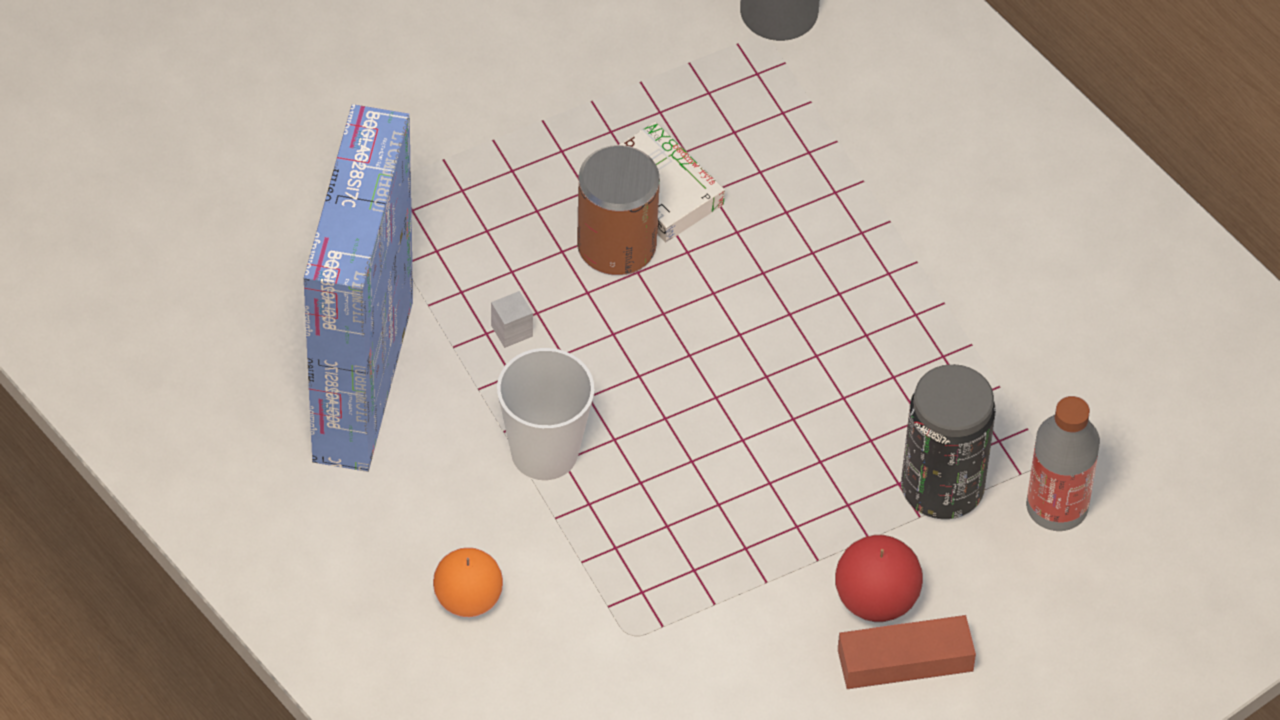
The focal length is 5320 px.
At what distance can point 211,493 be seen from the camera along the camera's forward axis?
4763mm

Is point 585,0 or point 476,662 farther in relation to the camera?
point 585,0

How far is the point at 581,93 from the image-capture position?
5.029 metres

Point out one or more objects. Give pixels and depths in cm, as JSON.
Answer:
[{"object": "block", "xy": [906, 652], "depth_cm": 465.2}, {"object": "box", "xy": [359, 287], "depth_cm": 454.5}]

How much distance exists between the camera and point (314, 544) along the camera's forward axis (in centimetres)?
473.5

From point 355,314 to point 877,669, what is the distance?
1.810 feet

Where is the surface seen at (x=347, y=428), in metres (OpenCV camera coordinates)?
(-0.260, 0.061, 4.727)

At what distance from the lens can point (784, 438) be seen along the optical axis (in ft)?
15.782

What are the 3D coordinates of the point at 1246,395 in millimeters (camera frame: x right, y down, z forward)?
(553, 32, 4851)

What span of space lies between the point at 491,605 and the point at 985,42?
2.630ft

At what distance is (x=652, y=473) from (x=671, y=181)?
31.0cm

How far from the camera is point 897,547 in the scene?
15.314 feet

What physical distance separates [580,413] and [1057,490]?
42.8 cm

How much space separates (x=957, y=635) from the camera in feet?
15.300

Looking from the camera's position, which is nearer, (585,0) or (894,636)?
(894,636)

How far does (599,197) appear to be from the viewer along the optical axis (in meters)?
4.822

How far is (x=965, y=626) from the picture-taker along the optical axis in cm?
466.9
